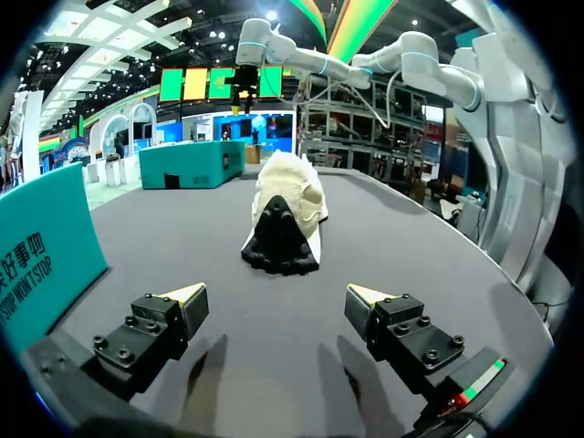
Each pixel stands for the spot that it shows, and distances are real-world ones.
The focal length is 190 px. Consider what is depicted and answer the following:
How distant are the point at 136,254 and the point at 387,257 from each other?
35.0 centimetres

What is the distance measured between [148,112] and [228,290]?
6.768 m

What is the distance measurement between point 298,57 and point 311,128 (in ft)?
6.339

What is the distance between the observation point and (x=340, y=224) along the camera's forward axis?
1.094 feet

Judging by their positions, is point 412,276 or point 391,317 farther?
point 412,276

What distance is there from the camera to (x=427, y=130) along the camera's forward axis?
206.0 cm

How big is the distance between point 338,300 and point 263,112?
6092 millimetres

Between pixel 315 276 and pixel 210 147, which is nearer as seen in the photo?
pixel 315 276

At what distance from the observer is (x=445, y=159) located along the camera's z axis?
3.044 metres

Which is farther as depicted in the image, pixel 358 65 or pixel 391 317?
pixel 358 65

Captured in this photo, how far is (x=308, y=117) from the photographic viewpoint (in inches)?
89.20

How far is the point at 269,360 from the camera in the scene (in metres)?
0.107

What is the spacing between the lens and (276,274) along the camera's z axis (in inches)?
7.99

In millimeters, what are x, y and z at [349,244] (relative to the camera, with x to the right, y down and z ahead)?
(95, 39, 267)

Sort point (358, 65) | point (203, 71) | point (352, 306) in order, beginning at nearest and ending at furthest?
point (352, 306)
point (358, 65)
point (203, 71)

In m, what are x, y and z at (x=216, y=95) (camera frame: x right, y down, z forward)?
(-1.982, -3.565, 4.574)

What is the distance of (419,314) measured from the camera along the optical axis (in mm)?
66

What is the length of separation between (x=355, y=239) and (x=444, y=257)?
15.7cm

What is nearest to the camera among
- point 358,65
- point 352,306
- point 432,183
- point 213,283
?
point 352,306

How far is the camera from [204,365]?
0.317ft

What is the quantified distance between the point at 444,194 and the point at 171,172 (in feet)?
15.418

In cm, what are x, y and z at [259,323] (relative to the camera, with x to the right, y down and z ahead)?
(-2.0, 8.7, 14.1)

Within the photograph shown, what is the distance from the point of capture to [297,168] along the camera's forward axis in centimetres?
17.7
